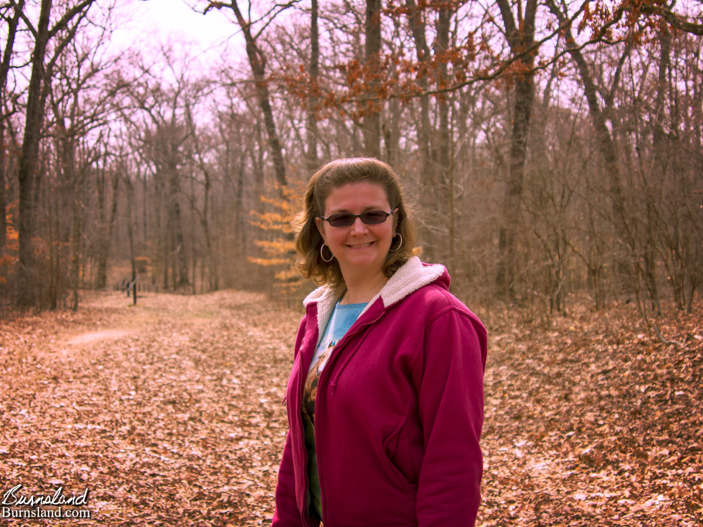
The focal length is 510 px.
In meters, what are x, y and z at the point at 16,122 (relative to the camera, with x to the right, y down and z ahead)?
(-13.07, -5.52, 19.86)

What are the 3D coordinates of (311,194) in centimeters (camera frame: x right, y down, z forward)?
(-16, -28, 207)

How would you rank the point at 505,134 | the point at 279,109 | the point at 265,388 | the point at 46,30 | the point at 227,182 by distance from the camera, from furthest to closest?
the point at 227,182, the point at 279,109, the point at 46,30, the point at 505,134, the point at 265,388

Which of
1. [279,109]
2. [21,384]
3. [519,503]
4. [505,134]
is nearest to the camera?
[519,503]

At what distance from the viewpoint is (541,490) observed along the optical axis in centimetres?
420

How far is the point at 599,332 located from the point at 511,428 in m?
3.07

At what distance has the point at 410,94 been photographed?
8.38m

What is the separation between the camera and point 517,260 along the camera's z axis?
10.1 meters

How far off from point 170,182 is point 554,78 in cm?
2477

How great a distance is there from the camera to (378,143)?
1303cm

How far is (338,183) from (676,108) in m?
7.72

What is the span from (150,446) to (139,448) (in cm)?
12

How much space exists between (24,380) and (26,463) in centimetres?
306

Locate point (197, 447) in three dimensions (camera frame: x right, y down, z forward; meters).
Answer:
(-1.62, 1.94, 5.35)

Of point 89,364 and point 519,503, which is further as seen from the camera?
point 89,364

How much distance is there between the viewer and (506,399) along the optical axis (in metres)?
6.54

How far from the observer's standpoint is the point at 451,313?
149 centimetres

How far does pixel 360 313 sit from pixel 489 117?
9629mm

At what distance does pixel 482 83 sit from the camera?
9.58m

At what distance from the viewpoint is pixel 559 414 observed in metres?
5.68

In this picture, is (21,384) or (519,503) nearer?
(519,503)

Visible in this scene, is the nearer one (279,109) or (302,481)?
(302,481)

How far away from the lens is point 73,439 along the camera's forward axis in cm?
500
